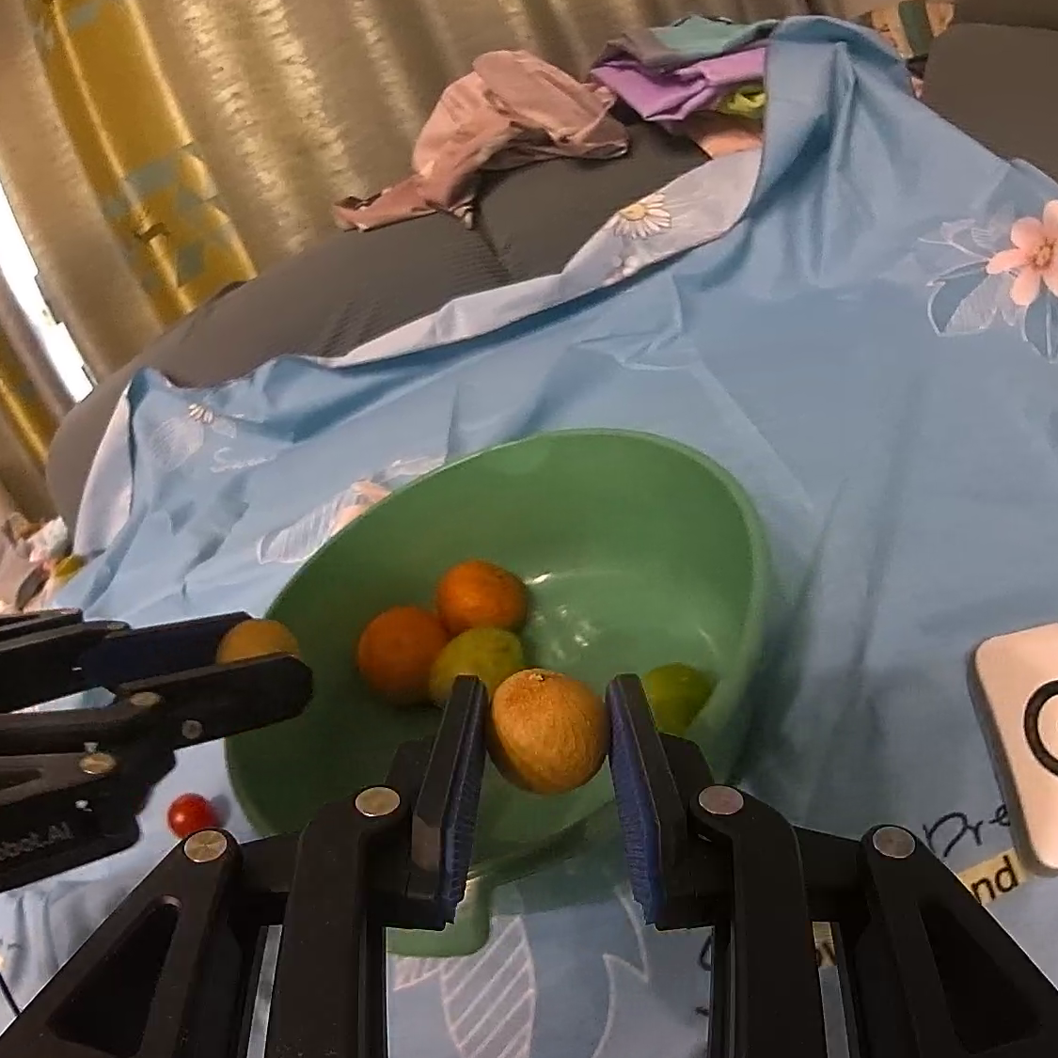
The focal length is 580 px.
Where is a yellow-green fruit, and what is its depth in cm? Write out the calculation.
Position in the image: (489, 655)
Opposite edges: (431, 672), (523, 654)
Size in pixels = sqrt((523 - 431)**2 + (672 - 654)**2) = 94 px
True size ~ 4.0 cm
Distance = focal length * true size / size in pixels = 580 * 4.0 / 94 = 24.7 cm
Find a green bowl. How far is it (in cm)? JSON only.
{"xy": [640, 553], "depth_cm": 25.8}
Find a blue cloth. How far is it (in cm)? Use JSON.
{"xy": [964, 455], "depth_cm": 26.5}
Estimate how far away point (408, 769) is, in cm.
8.8
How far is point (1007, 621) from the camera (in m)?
0.19
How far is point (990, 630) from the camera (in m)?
0.19
